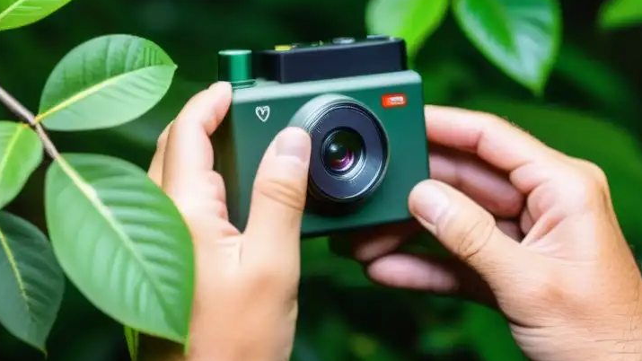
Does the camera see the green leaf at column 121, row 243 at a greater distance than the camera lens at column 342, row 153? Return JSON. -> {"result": false}
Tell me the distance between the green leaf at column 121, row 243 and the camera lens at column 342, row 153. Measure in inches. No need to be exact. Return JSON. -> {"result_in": 6}
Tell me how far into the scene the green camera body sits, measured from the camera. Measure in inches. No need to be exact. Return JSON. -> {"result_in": 21}
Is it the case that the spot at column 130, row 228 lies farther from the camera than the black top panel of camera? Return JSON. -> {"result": false}
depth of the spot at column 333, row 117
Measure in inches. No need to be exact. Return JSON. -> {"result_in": 21}
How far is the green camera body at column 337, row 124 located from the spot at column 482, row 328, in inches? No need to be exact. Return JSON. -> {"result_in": 10}
